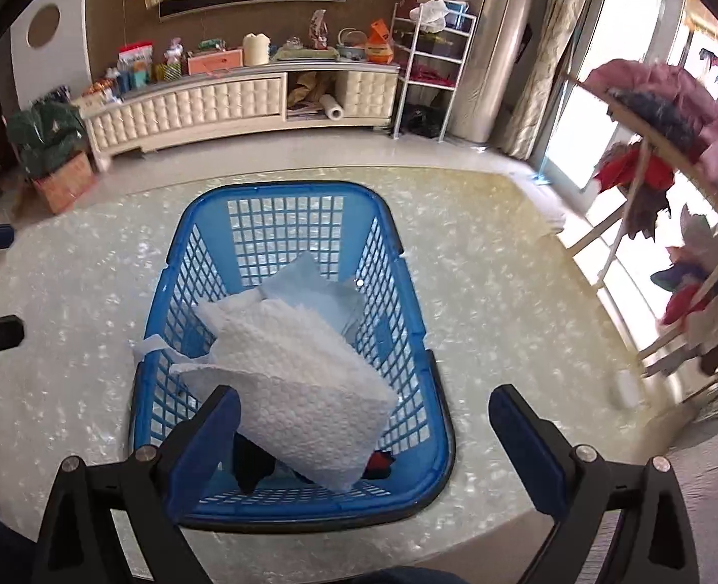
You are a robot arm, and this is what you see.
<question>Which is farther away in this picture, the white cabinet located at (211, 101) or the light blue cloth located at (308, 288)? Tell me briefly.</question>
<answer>It would be the white cabinet.</answer>
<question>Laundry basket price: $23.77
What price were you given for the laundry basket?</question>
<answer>$23.77</answer>
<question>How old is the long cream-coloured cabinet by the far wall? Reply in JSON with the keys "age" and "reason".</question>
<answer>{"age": null, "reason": "The cabinet's age can't be told from a photo."}</answer>
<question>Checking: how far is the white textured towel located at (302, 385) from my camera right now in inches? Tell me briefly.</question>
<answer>7.0 inches from the camera.</answer>
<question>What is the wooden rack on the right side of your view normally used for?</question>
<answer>Hanging or drying clothes</answer>
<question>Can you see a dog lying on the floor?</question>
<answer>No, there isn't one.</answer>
